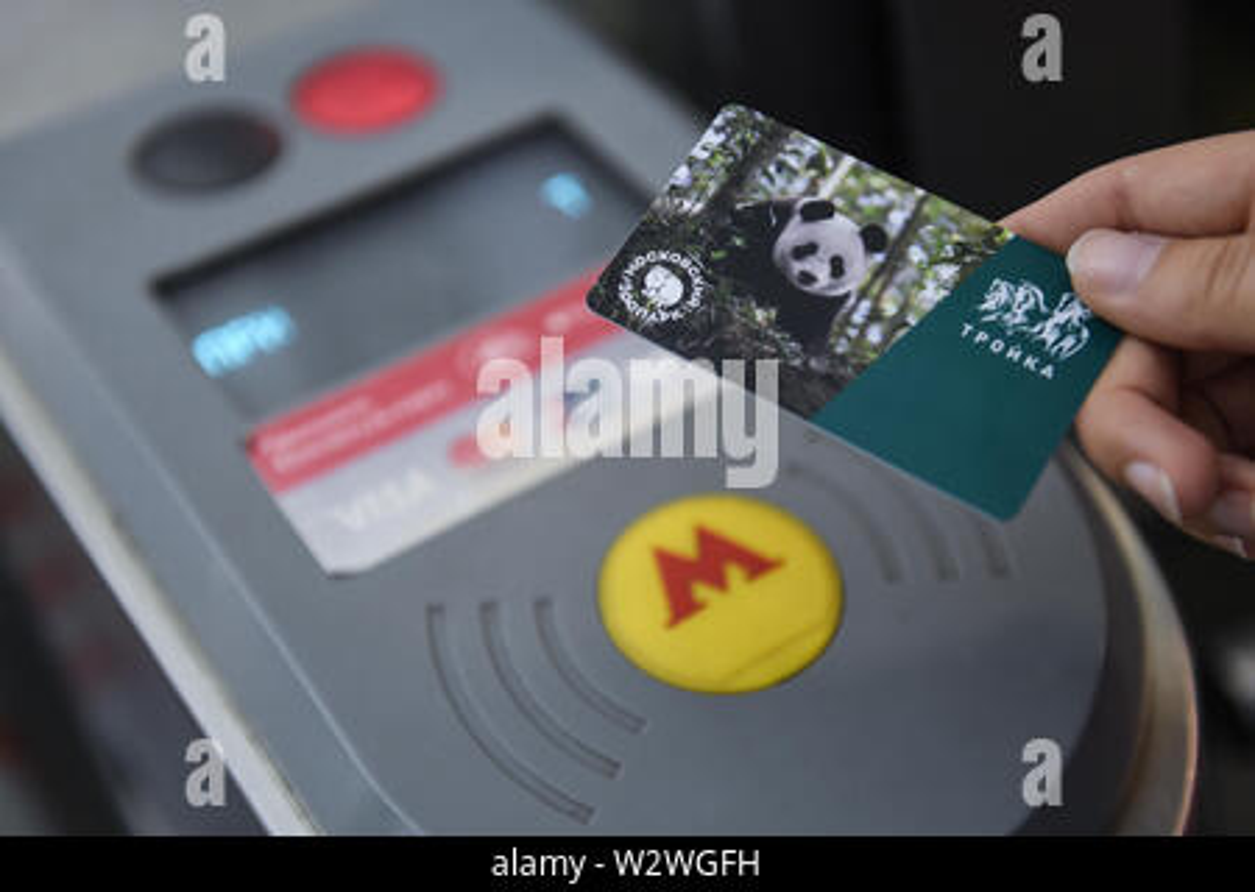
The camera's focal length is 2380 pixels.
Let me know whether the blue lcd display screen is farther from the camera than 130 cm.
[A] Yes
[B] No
[B]

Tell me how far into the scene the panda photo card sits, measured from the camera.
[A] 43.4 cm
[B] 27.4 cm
[A]

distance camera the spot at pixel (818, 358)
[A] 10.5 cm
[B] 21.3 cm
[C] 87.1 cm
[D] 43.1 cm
[D]

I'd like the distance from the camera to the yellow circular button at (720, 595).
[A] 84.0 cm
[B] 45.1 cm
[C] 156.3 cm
[B]

